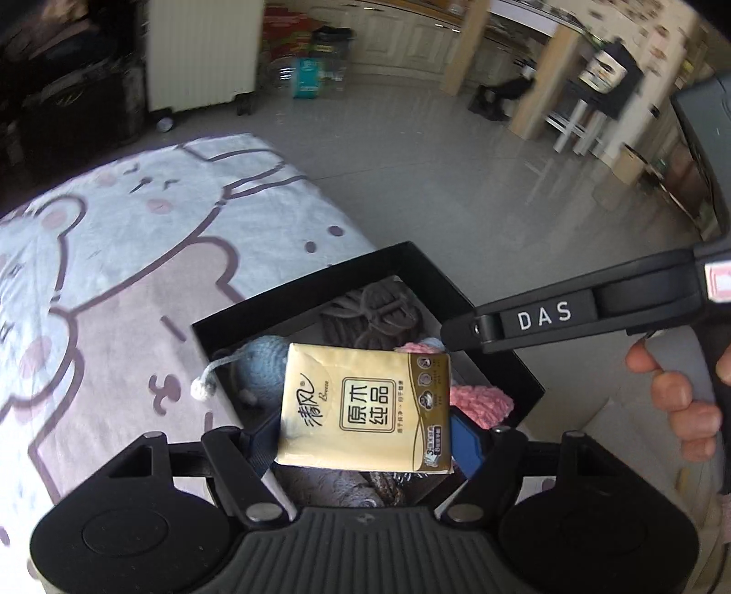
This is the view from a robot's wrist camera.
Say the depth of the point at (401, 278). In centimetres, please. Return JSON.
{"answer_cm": 32}

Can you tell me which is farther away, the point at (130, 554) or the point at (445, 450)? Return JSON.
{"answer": "point at (445, 450)"}

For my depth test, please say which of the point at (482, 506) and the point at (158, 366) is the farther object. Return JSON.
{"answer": "point at (158, 366)"}

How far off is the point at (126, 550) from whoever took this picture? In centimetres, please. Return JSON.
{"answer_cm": 4}

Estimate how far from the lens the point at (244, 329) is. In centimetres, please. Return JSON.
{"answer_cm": 25}

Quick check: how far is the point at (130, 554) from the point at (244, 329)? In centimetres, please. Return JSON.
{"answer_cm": 22}

